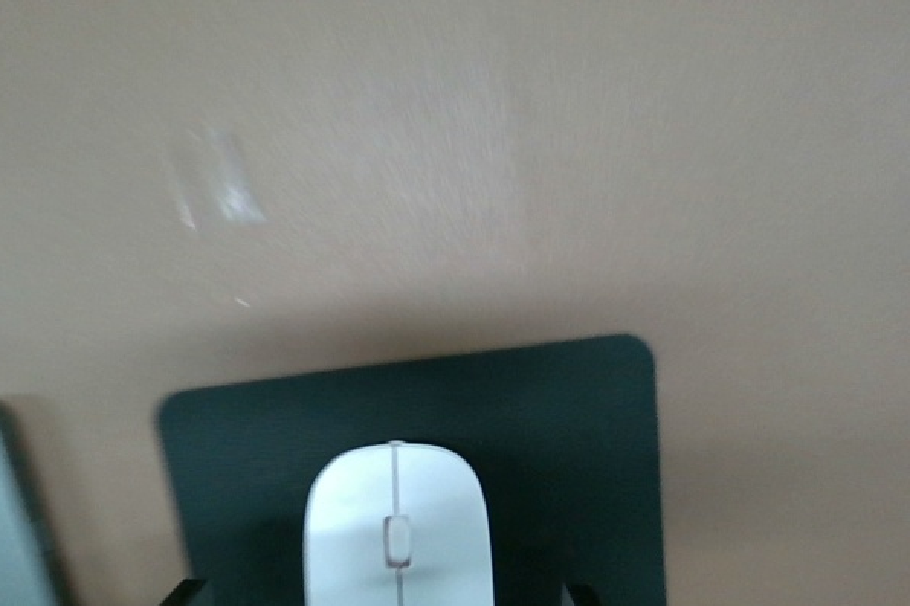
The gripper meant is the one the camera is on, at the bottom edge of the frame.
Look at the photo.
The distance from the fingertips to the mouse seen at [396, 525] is 2.4cm.
